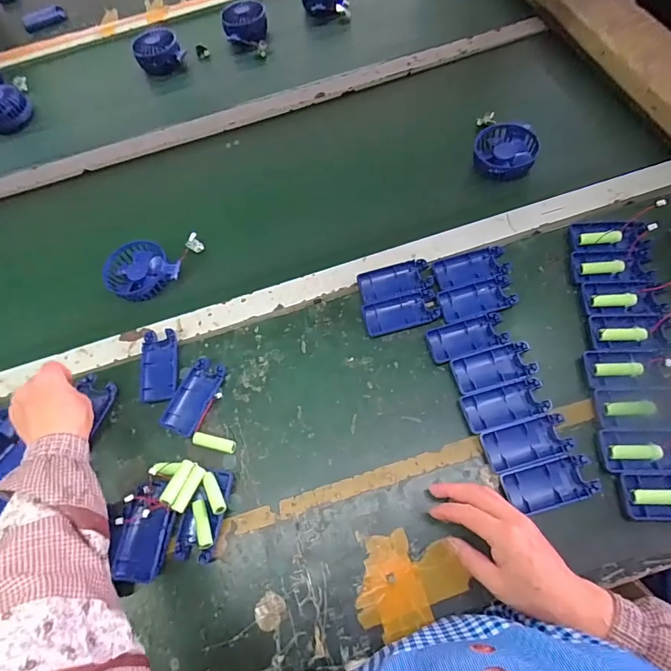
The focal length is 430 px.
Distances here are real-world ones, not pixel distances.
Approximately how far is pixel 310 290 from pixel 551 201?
1.169 feet

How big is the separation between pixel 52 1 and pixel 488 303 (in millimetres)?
1223

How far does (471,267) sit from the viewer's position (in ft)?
1.873

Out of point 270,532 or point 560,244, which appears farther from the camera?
point 560,244

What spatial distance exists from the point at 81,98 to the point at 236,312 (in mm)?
632

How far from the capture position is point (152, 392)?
542 mm

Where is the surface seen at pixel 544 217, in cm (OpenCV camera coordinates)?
(28.0, -15.8, 58.5)

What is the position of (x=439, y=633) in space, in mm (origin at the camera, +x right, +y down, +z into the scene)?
(82, 235, 338)

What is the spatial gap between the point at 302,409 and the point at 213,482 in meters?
0.128

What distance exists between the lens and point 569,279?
54.9 cm

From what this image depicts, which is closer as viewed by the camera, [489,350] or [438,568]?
[438,568]

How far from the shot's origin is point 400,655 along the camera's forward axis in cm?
31.0

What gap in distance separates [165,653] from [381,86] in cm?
88.1

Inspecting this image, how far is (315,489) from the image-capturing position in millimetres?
483

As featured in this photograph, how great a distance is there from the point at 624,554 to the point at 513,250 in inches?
14.40

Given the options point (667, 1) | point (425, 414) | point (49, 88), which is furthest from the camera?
point (667, 1)

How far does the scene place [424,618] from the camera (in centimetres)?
42.2

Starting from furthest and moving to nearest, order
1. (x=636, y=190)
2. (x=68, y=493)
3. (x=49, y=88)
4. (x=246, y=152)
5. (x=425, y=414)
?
(x=49, y=88) > (x=246, y=152) > (x=636, y=190) > (x=425, y=414) > (x=68, y=493)

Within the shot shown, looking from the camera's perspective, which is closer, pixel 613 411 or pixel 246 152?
pixel 613 411

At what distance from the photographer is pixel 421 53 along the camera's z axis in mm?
772

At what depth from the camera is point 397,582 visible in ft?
1.433

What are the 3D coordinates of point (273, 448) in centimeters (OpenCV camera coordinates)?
(-7.3, 13.3, 50.6)

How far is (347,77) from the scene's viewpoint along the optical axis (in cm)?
75.2
